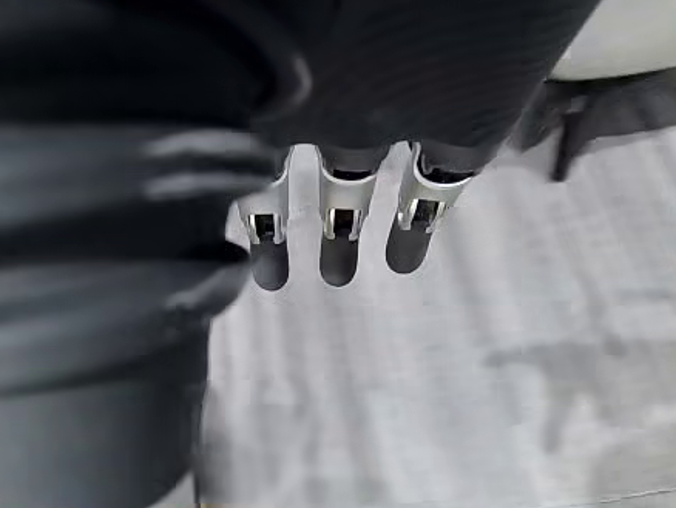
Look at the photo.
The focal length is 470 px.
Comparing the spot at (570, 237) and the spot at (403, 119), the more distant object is the spot at (570, 237).
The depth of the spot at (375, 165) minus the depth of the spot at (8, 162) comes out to 8.2 cm.
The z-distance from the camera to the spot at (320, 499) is 56.0 cm.
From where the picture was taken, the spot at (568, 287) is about 58.7 cm away.
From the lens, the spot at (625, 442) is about 50.6 cm away.
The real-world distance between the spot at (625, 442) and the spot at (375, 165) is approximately 53.8 cm.
